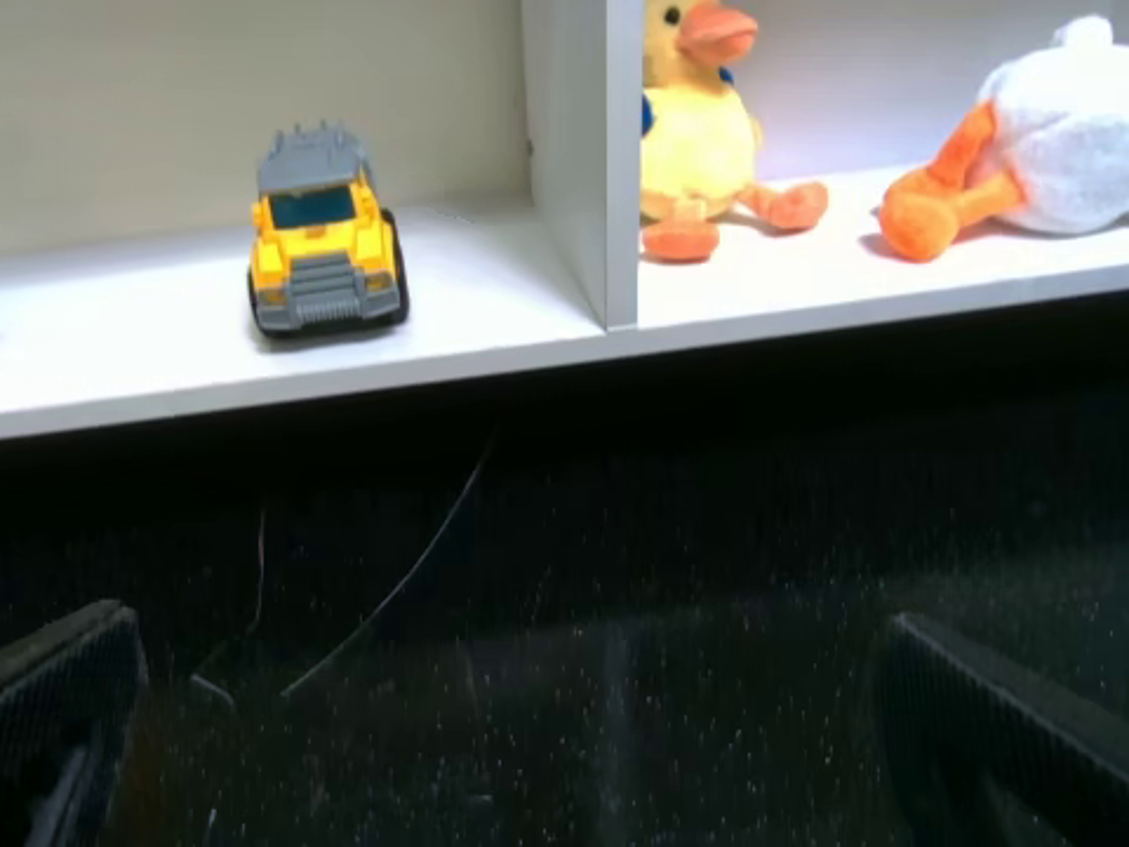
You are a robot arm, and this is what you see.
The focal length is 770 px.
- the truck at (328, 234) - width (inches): 2
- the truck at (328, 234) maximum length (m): 0.09
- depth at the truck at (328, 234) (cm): 29
